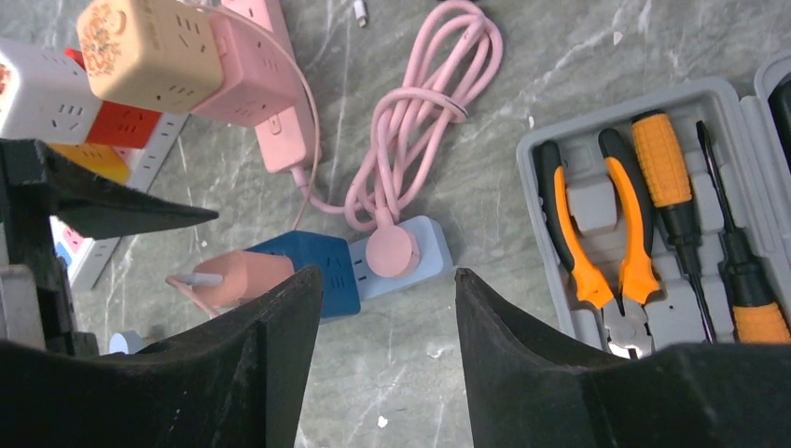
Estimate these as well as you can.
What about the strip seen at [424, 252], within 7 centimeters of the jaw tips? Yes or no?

no

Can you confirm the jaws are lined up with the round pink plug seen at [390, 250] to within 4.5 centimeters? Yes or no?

no

